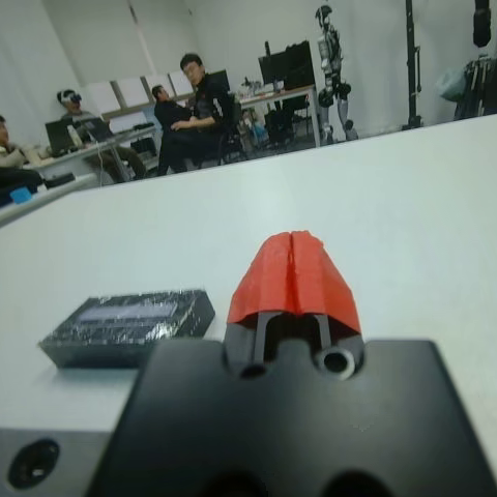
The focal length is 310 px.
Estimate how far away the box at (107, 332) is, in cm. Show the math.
Physical size ≈ 11.8 cm
Edge pixels: (45, 338), (208, 324)
Size in the image = √((208 - 45)² + (338 - 324)²) = 164 px
Depth = focal length · physical size / size in the image = 310 · 11.8 / 164 = 22.3 cm
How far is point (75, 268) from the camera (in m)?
0.386
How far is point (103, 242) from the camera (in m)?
0.452
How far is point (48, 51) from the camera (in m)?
2.711
